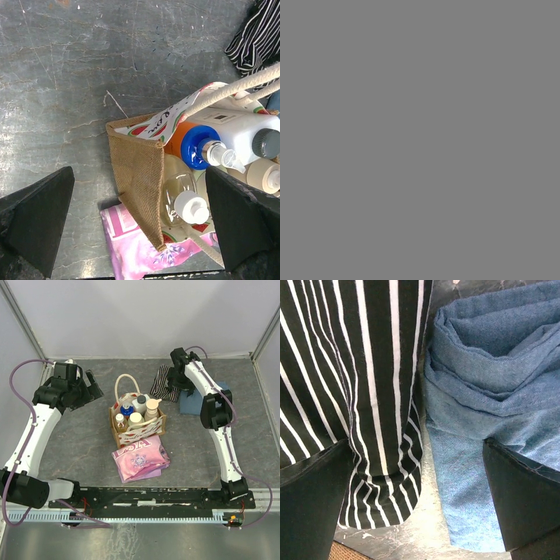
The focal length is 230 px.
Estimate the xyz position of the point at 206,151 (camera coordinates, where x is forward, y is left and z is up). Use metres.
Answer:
(0.251, -0.074, -0.013)

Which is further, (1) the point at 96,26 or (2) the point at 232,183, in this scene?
(1) the point at 96,26

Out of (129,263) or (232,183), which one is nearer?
(232,183)

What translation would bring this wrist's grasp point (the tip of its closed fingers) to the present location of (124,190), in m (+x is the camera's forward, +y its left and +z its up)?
(0.224, 0.024, -0.064)

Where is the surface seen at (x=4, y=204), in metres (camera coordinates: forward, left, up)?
(0.087, 0.052, -0.025)

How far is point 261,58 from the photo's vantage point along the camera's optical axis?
434mm

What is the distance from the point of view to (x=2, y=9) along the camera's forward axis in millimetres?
290

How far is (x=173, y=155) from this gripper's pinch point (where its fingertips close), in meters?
0.132

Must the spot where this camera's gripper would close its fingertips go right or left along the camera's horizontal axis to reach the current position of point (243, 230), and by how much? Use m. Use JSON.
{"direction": "right", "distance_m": 0.043}

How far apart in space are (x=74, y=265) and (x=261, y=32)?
54.1 cm

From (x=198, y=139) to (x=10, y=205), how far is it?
22.0 cm

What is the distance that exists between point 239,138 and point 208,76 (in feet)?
0.638

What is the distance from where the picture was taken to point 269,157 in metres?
0.261

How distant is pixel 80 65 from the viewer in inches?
13.24

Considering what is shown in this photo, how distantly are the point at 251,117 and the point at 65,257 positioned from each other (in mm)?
367

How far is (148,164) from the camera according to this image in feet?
0.862

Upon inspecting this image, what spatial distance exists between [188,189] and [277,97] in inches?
14.51

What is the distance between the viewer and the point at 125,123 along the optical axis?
37.4 centimetres

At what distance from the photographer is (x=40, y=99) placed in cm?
32.6

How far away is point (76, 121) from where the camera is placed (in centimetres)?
35.0

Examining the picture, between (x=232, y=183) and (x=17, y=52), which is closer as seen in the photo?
(x=232, y=183)

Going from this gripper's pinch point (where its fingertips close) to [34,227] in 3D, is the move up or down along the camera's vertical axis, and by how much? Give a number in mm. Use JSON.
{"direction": "down", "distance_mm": 18}

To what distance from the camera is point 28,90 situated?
0.318 meters

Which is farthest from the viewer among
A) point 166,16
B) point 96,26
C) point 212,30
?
point 212,30

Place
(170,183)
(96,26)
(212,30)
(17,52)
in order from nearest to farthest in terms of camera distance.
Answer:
(170,183), (17,52), (96,26), (212,30)

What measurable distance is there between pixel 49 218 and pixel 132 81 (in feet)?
0.960

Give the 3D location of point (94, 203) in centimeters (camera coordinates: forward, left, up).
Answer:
(38.5, 7.7, -10.7)
